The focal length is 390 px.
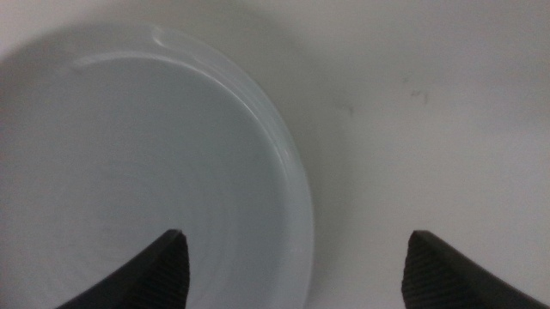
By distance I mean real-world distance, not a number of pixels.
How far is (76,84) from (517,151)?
0.674 feet

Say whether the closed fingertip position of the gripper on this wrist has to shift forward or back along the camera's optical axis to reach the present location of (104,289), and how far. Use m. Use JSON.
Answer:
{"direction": "back", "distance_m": 0.037}

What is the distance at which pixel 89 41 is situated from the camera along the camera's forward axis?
195 millimetres

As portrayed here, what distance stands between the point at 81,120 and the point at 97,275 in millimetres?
76

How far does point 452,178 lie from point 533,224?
37 mm

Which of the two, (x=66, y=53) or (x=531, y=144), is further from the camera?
(x=66, y=53)

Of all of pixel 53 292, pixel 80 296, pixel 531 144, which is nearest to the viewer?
pixel 80 296

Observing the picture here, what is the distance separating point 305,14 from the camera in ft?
0.597

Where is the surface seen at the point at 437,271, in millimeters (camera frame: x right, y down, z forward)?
(42, 28, 96)

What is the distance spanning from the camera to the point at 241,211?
0.179 metres

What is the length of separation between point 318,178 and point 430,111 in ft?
0.187

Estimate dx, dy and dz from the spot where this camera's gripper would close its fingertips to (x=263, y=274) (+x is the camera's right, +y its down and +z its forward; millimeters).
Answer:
(-10, 21, 57)

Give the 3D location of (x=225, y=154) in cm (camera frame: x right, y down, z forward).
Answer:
(-2.0, -0.1, 18.2)

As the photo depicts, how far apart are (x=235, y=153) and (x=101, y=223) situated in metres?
0.073

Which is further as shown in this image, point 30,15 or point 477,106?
point 30,15

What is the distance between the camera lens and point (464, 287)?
0.278ft

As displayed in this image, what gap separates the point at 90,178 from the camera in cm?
18.9

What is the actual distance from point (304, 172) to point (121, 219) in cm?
9.0

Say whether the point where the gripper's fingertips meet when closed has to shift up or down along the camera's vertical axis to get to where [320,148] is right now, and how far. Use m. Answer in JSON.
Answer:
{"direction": "up", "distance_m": 0.036}

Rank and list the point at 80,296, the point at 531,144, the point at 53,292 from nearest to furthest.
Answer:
the point at 80,296, the point at 531,144, the point at 53,292

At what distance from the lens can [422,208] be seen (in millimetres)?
168

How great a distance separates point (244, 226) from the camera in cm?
17.8

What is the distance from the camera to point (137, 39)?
19.2 centimetres

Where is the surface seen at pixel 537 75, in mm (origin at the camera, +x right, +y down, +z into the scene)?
(115, -35, 166)

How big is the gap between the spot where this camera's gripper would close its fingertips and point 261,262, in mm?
60

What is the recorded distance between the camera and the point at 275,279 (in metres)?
0.175

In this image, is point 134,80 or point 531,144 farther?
point 134,80
